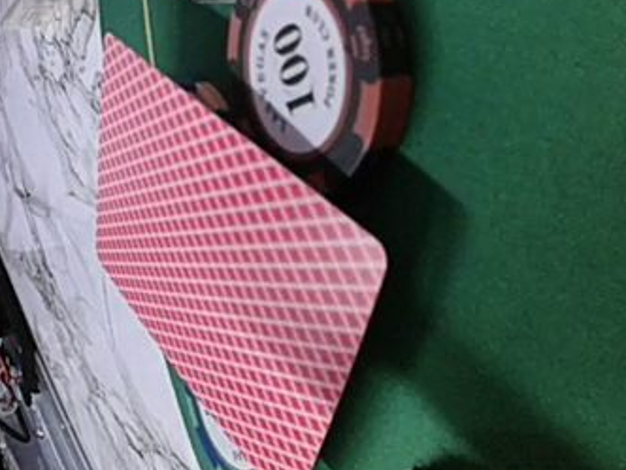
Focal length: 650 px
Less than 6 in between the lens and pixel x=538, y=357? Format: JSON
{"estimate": true}
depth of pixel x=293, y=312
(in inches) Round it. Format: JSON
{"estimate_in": 4}
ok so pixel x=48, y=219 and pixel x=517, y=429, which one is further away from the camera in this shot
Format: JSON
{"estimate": "pixel x=48, y=219"}
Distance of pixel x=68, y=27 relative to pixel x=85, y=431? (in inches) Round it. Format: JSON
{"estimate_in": 8}
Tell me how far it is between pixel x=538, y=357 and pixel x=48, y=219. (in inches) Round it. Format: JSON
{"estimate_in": 10}
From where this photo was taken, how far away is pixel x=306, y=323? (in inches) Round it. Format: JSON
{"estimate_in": 4}
